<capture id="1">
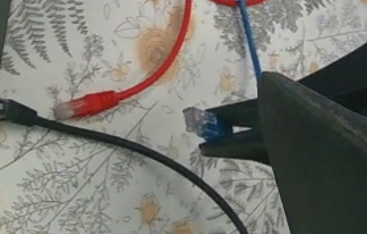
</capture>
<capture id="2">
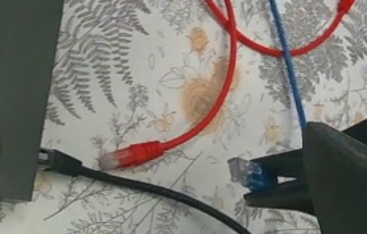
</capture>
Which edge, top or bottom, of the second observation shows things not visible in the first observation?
top
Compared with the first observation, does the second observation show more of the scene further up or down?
up
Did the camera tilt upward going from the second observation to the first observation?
no
